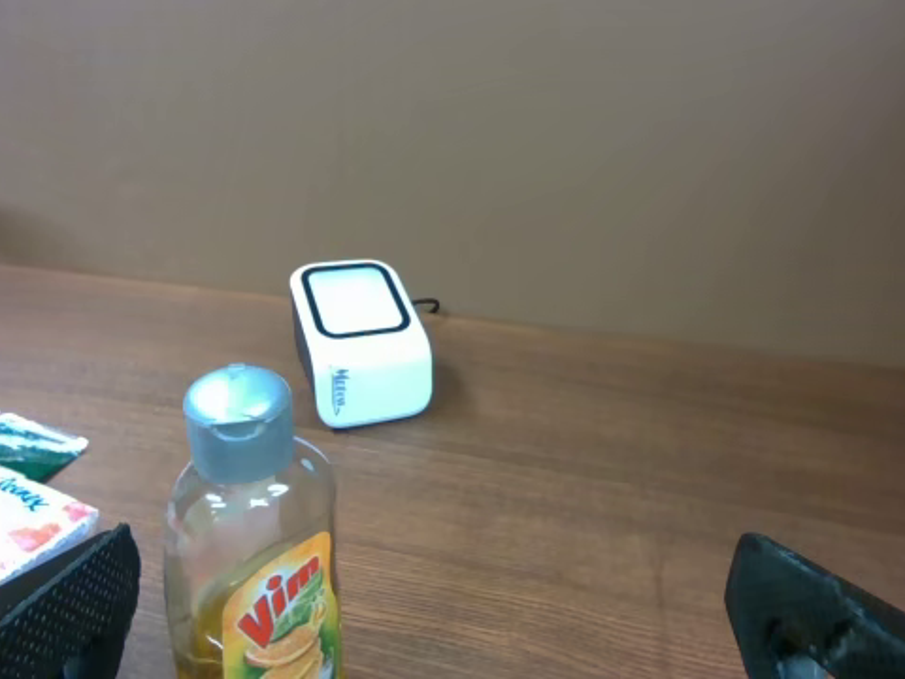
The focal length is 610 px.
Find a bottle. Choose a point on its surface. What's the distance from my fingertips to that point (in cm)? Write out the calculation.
Where the fingertips would meet: at (431, 563), depth: about 9.5 cm
Bottle: at (247, 544), depth: about 18.7 cm
Forward = object depth - fingertip depth = 18.7 - 9.5 = 9.2 cm
Right of the fingertips: about -5.7 cm
Down from the fingertips: about 2.8 cm
Straight-line distance = sqrt(forward^2 + right^2 + down^2) = sqrt(9.2^2 + (-5.7)^2 + 2.8^2) = 11.2 cm
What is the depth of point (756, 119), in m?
0.511
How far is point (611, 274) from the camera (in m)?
0.594
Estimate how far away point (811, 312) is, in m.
0.574
